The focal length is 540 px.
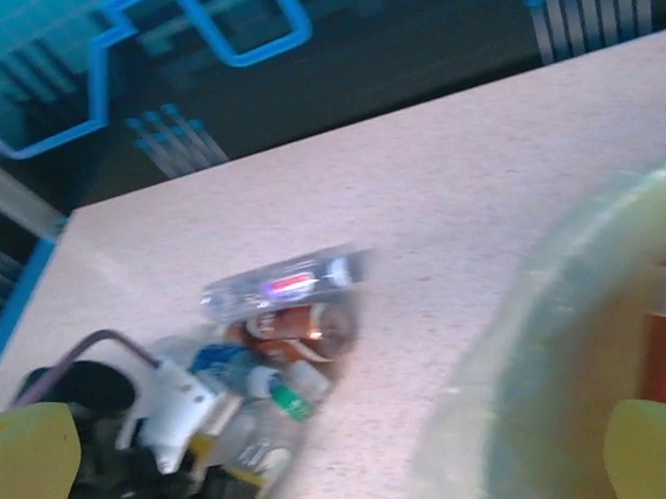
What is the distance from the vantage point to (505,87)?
667 millimetres

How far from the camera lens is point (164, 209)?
2.868 feet

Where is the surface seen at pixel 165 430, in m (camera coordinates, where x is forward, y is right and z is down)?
(0.421, -0.131, 0.141)

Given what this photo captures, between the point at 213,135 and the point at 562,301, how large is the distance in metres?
0.726

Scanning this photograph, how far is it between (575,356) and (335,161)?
587 millimetres

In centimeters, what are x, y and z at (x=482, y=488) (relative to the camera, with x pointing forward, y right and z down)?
(15.0, 4.1, 6.6)

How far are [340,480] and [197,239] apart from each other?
428 millimetres

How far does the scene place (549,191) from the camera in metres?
0.552

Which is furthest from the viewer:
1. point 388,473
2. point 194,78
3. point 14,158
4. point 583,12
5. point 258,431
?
point 14,158

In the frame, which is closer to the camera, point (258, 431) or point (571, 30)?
point (258, 431)

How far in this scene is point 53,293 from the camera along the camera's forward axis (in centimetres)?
88.5

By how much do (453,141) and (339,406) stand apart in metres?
0.347

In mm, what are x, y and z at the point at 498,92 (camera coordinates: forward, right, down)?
(669, 210, -200)

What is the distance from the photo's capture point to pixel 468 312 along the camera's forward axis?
51.7 centimetres

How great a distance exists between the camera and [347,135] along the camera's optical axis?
76.1 centimetres

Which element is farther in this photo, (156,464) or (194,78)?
(194,78)

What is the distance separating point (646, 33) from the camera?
2.032 ft

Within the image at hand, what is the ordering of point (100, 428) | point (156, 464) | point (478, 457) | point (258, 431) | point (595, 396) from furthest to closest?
point (258, 431)
point (156, 464)
point (100, 428)
point (595, 396)
point (478, 457)

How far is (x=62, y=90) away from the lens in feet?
2.574

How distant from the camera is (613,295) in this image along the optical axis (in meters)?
0.187

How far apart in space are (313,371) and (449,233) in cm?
20.7

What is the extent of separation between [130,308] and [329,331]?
0.377 m

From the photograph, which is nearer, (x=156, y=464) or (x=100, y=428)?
(x=100, y=428)
